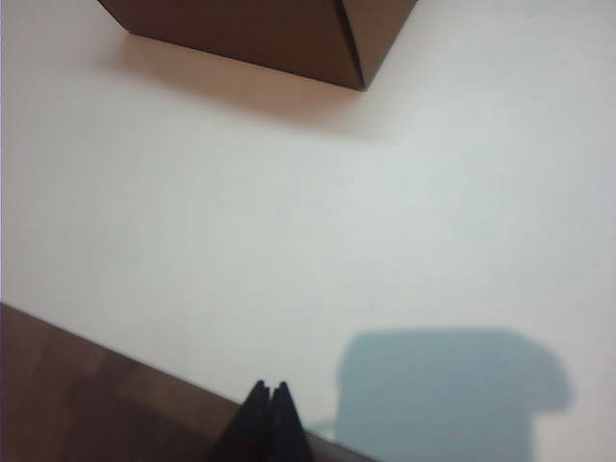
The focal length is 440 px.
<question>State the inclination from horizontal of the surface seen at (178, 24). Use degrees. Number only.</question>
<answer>90</answer>
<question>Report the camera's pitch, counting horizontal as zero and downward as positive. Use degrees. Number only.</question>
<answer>61</answer>
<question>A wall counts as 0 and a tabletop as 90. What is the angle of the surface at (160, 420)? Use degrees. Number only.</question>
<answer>89</answer>
